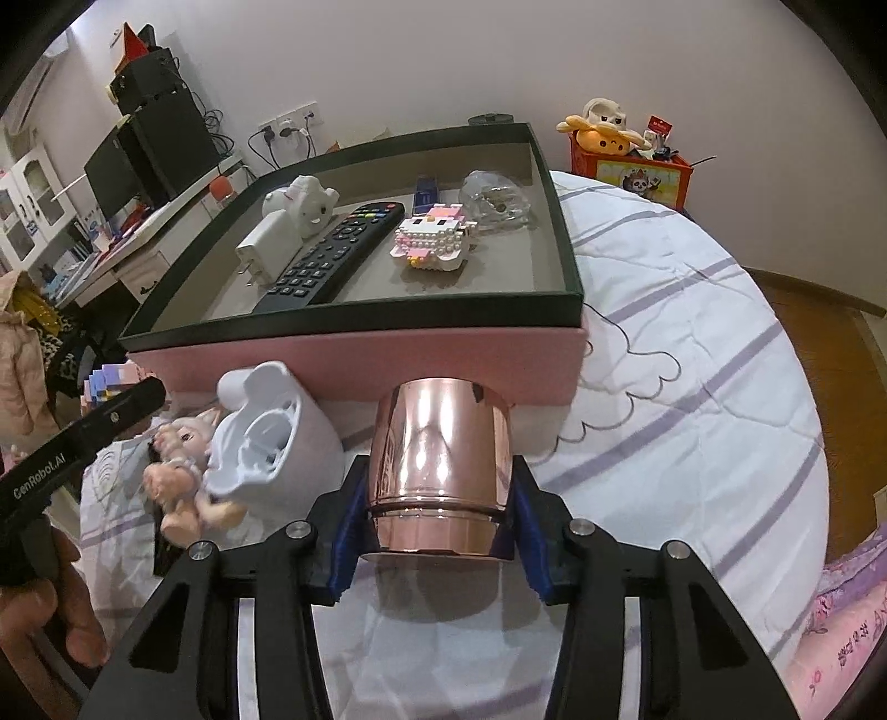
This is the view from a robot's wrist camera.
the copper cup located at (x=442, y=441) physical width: 4.3 centimeters
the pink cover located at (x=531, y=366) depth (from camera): 12.1 centimeters
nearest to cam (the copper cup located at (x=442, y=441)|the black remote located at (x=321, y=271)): the copper cup
